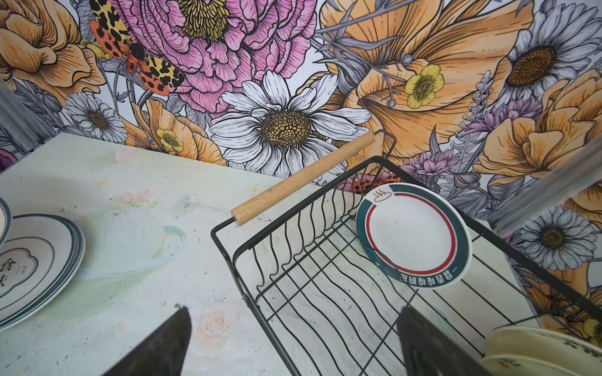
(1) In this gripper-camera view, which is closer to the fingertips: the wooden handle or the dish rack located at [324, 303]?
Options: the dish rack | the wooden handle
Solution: the wooden handle
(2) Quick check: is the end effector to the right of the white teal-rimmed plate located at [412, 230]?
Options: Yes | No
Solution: No
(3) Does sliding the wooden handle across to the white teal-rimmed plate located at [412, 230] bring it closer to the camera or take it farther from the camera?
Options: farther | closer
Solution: farther
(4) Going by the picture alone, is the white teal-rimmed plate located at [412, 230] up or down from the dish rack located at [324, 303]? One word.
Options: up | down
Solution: up
